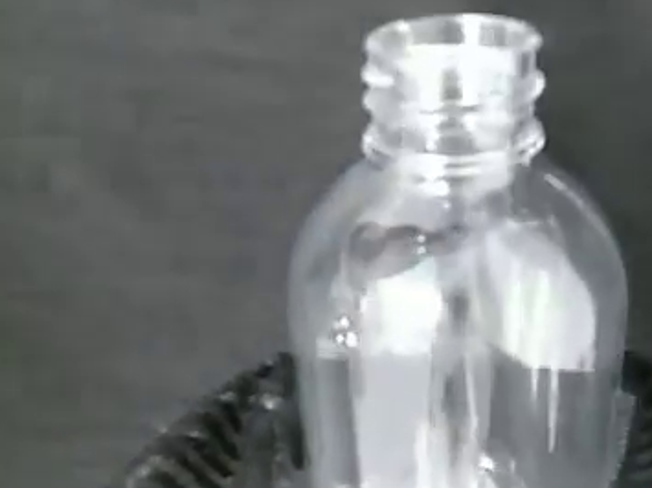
Estimate the camera's range to the spot at pixel (17, 169).
Options: 12.8 centimetres | 6.8 centimetres
=> 12.8 centimetres
How far off is the spot at pixel (241, 468) from whoever took this picture?
Options: 31.6 centimetres | 18.3 centimetres | 10.7 centimetres | 6.2 centimetres
=> 10.7 centimetres
How much distance separates the camera from the spot at pixel (237, 120)?
Options: 12.1 centimetres | 23.9 centimetres
=> 12.1 centimetres
Range to the spot at pixel (583, 162)?
Options: 5.6 centimetres | 11.6 centimetres | 2.7 centimetres
=> 11.6 centimetres
Is the spot at pixel (41, 327) nearer to the camera than the spot at pixel (344, 133), or the other way round?
Options: the spot at pixel (41, 327) | the spot at pixel (344, 133)
=> the spot at pixel (344, 133)
Less than 5.7 centimetres between the lens and the spot at pixel (232, 233)?
Options: No | Yes
=> No
